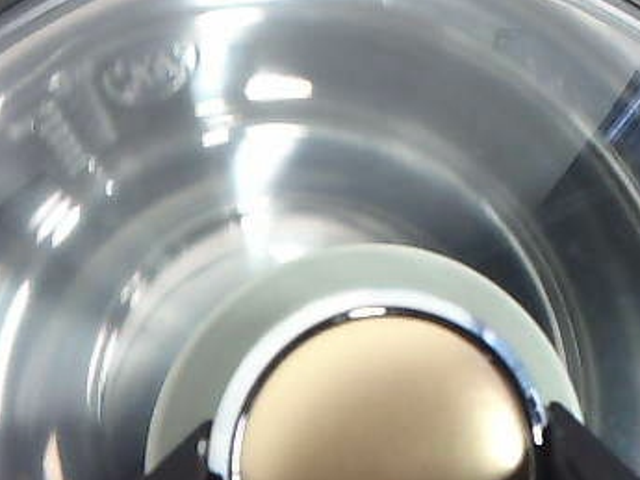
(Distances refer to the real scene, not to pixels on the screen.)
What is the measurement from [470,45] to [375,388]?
4.63 inches

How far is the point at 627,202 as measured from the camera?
0.220 metres

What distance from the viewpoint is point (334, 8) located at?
195 mm

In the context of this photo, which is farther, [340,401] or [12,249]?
[12,249]

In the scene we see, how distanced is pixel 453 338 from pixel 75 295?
0.165 meters

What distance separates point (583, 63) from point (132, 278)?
148 mm

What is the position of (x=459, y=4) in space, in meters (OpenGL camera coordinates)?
(0.032, 0.054, -0.191)

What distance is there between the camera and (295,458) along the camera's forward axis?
0.349 feet

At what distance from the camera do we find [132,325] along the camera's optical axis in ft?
0.885

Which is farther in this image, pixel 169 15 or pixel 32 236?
pixel 32 236

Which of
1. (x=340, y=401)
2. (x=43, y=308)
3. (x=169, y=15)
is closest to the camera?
(x=340, y=401)

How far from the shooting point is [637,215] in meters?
0.220

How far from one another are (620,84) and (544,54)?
0.019 metres

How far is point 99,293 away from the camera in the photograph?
0.258 meters

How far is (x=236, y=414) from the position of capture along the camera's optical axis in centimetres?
10.9

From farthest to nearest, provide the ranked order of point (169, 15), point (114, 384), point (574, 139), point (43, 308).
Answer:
point (114, 384)
point (43, 308)
point (574, 139)
point (169, 15)

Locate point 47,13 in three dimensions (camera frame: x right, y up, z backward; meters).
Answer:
(-0.056, 0.047, -0.181)

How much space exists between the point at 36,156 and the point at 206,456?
11.9 cm

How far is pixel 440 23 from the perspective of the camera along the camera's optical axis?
0.197 m

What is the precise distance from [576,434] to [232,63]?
0.132 metres

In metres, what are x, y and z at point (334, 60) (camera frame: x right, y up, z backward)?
(0.004, 0.045, -0.211)

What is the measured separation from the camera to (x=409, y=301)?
113 mm

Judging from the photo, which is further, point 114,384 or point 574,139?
point 114,384
